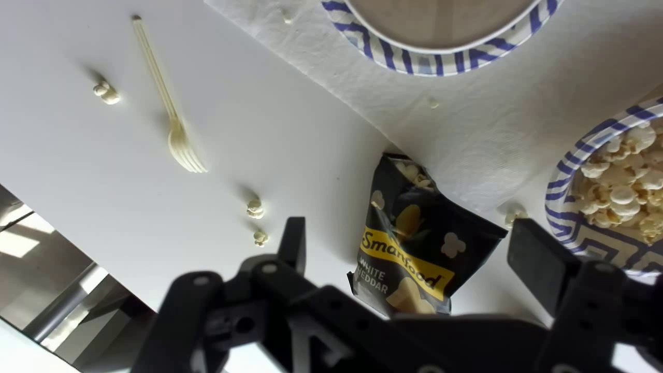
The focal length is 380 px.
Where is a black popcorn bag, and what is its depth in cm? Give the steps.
Position in the image: (415, 238)
Edge pixels: (366, 216), (462, 285)
Size in pixels = √((462 - 366)² + (285 - 216)²) = 118 px
Actual size ≈ 9.7 cm
Depth = focal length · actual size / size in pixels = 380 · 9.7 / 118 = 31.2 cm
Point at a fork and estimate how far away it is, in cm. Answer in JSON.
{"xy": [178, 137], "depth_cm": 36.4}
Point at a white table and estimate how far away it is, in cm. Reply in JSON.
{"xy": [103, 171], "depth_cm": 44.3}
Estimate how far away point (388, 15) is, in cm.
16.4
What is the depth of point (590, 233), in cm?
29.5
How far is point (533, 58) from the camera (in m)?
0.251
